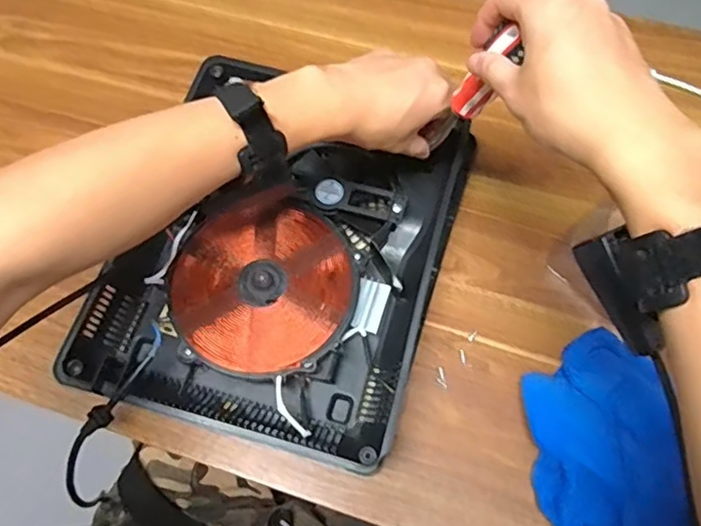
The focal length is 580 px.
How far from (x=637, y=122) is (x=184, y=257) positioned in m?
0.366

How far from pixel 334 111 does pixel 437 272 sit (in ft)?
0.660

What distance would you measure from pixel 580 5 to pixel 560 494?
0.348 meters

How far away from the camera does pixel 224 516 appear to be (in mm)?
605

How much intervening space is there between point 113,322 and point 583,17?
1.426ft

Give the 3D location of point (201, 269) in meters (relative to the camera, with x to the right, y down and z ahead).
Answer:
(-0.128, 0.006, 0.500)

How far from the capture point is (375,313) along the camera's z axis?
0.500 metres

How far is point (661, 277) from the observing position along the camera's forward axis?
0.872 ft

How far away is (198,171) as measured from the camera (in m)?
0.351

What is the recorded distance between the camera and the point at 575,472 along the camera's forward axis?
0.448 metres

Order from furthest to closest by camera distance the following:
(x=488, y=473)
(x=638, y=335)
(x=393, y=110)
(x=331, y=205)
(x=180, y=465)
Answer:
1. (x=180, y=465)
2. (x=331, y=205)
3. (x=488, y=473)
4. (x=393, y=110)
5. (x=638, y=335)

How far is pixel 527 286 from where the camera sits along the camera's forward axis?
54.5 cm

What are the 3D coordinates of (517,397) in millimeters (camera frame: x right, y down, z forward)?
(144, 116, 501)

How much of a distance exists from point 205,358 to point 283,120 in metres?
0.207

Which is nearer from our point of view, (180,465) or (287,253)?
(287,253)

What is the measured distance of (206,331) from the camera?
1.576ft

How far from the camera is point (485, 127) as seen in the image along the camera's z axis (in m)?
0.598

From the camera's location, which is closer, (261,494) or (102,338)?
(102,338)

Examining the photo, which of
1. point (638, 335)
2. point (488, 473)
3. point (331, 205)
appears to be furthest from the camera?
point (331, 205)

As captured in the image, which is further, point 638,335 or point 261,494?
point 261,494

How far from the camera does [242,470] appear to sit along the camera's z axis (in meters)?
0.492

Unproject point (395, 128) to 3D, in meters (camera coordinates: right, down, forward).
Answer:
(0.034, -0.101, 0.437)

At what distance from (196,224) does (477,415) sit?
29.6cm
